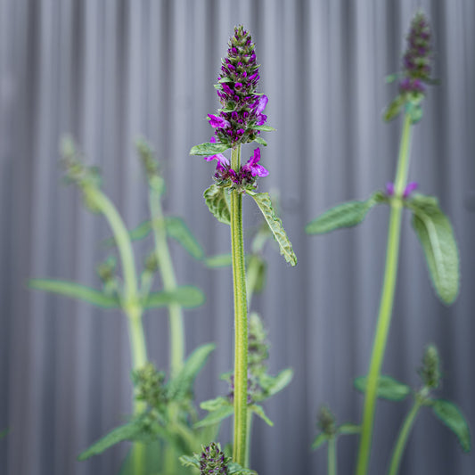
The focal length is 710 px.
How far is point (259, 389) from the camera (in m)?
0.37
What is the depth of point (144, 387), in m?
0.41
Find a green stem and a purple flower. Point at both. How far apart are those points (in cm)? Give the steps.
Green stem: pixel (239, 316), depth ≈ 30.3 cm
Purple flower: pixel (239, 94), depth ≈ 30.3 cm
Difference across the image ≈ 9.5 cm
Depth difference = 30.3 − 30.3 = 0.0 cm
Straight-line distance = √(difference across the image² + depth difference²) = √(9.5² + 0.0²) = 9.5 cm
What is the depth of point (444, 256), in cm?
42.6
